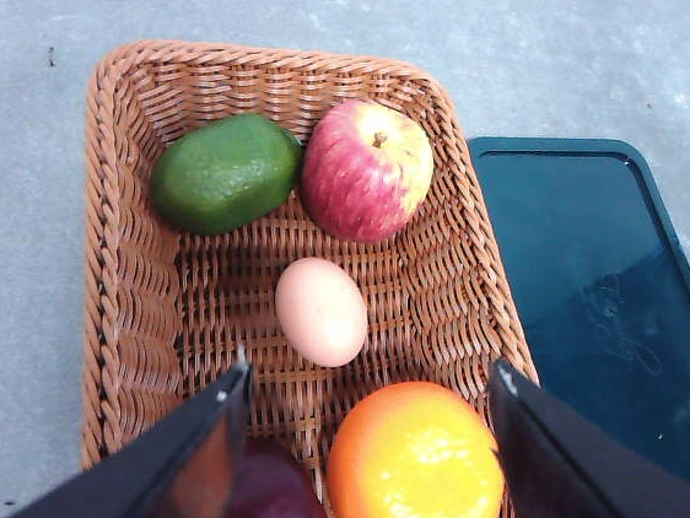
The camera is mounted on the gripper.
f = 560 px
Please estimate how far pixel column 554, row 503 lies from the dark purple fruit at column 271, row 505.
Estimated: 147 millimetres.

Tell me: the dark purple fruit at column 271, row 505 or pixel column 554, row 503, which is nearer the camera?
Pixel column 554, row 503 sits closer.

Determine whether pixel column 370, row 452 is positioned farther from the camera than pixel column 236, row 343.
nope

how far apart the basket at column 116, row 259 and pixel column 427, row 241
166 millimetres or so.

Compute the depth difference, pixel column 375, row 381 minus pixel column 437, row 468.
That's about 74 millimetres.

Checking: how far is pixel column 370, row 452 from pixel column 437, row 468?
Around 29 millimetres, point to point.

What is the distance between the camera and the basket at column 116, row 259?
244 millimetres from the camera.

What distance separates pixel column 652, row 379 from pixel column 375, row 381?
Just about 190 millimetres.

